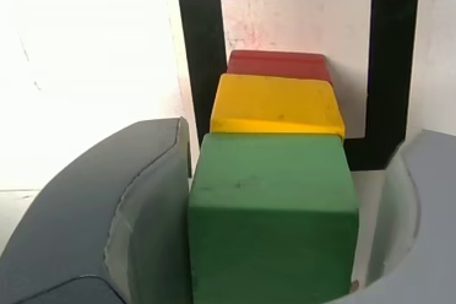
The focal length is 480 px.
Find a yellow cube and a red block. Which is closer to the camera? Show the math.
Yellow cube: at (253, 104), depth ≈ 15.2 cm
Red block: at (297, 65), depth ≈ 19.5 cm
Compare the depths: 15.2 < 19.5
Closer to the camera: yellow cube
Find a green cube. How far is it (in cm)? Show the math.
Pixel: (291, 247)
Opposite edges: (189, 223), (358, 223)
Span in the image = 358 - 189 = 169 px
Real span ≈ 3.9 cm
Depth = focal length × real span / span in the image = 480 × 3.9 / 169 = 11.1 cm
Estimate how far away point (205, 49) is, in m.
0.217
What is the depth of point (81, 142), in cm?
25.1
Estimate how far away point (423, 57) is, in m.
0.204
